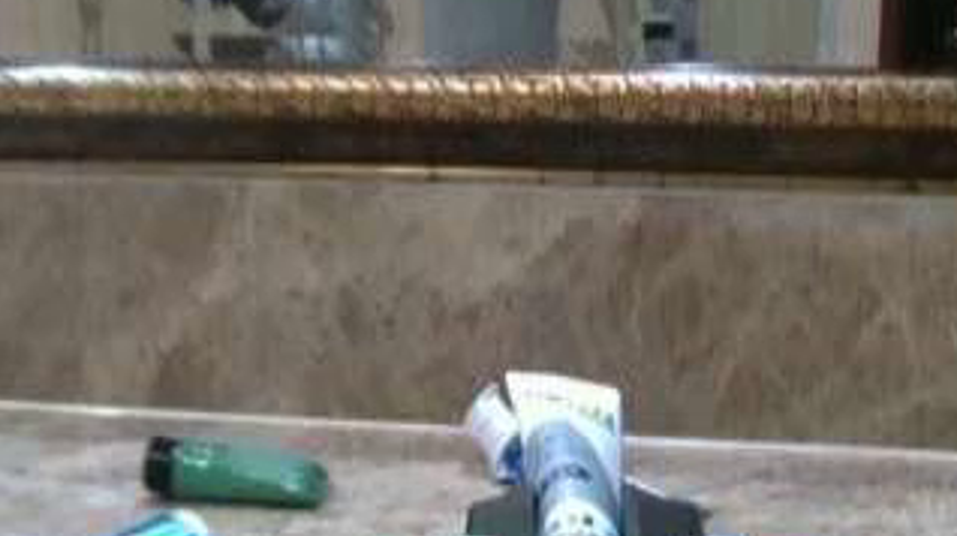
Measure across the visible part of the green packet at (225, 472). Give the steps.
Physical size: about 9.9 cm
Opposite edges: (146, 468), (326, 478)
Apparent size = sqrt((326 - 146)^2 + (478 - 468)^2) = 180 px
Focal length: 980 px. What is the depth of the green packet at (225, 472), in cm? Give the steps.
Depth = focal length * physical size / apparent size = 980 * 9.9 / 180 = 53.9 cm
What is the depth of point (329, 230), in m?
0.643
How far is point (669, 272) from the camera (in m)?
0.617
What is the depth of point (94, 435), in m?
0.633
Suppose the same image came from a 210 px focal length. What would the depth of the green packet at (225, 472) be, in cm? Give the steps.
Depth = focal length * physical size / apparent size = 210 * 9.9 / 180 = 11.6 cm
